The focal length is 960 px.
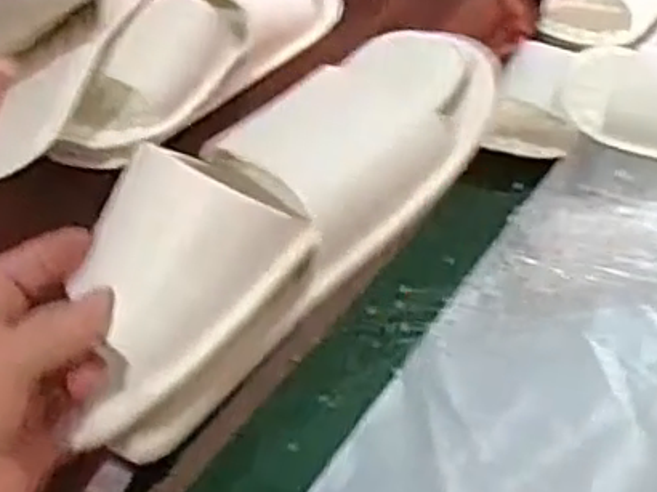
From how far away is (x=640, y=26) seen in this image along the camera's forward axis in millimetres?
838

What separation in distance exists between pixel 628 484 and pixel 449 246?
21.6cm

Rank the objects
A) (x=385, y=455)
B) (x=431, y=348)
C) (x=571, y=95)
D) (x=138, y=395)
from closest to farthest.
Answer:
1. (x=138, y=395)
2. (x=385, y=455)
3. (x=431, y=348)
4. (x=571, y=95)

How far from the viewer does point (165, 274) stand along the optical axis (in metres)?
0.391

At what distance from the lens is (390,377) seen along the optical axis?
1.955ft

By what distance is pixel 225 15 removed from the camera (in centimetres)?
63.6

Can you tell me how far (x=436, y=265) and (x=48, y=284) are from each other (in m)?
0.309

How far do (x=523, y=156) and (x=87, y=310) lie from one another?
420mm

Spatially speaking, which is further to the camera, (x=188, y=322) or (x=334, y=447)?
(x=334, y=447)

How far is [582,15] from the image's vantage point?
90.7 cm

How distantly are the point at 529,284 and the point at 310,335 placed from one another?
150 millimetres

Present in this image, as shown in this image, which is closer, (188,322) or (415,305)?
(188,322)

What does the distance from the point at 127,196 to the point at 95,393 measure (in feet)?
0.273

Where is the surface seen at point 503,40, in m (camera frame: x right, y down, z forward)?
(0.146, -0.170, 0.790)

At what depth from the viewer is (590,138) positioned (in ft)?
2.399

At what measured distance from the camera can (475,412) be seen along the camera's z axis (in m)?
0.573

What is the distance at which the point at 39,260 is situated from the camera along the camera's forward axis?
0.418m

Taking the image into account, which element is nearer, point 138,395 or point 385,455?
point 138,395

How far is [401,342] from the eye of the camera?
61.6cm

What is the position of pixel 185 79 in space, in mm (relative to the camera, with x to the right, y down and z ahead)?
(-91, -106, 622)

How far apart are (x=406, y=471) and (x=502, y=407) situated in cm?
7.4

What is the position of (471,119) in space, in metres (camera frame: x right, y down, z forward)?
(0.068, -0.060, 0.449)

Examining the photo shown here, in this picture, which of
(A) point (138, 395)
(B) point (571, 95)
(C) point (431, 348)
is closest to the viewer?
(A) point (138, 395)
